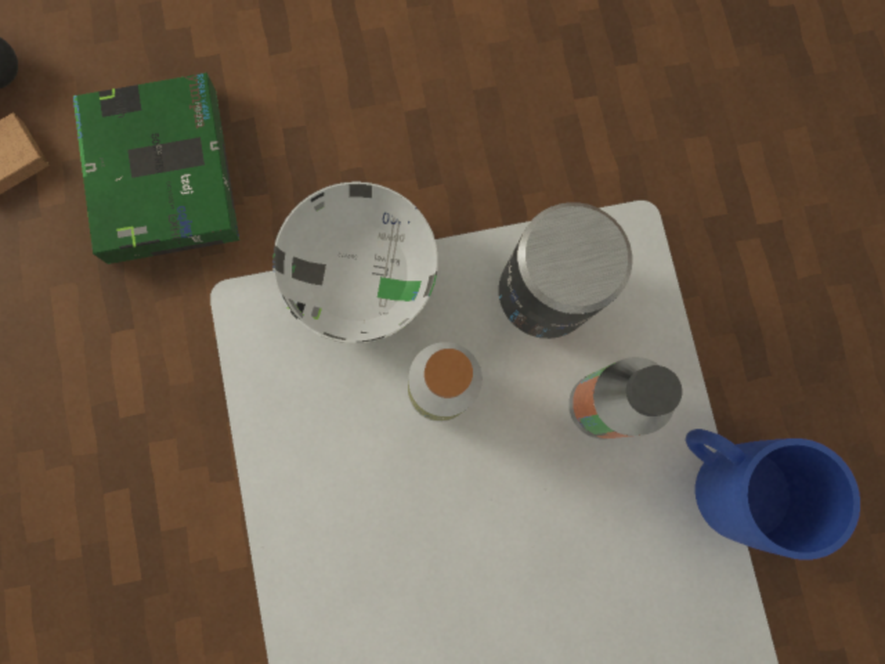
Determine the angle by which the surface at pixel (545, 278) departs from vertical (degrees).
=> 90
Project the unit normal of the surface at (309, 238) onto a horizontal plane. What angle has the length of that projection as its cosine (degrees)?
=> 49
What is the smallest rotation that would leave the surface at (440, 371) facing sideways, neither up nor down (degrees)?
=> 90
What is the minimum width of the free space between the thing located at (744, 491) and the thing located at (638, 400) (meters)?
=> 0.028
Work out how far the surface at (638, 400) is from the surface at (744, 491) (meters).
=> 0.106
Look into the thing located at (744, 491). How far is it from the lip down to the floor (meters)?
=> 0.079
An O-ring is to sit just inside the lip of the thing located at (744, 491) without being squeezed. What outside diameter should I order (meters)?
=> 0.067
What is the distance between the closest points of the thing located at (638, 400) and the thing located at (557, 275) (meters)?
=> 0.034
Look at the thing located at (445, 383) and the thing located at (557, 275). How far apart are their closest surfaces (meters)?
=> 0.051
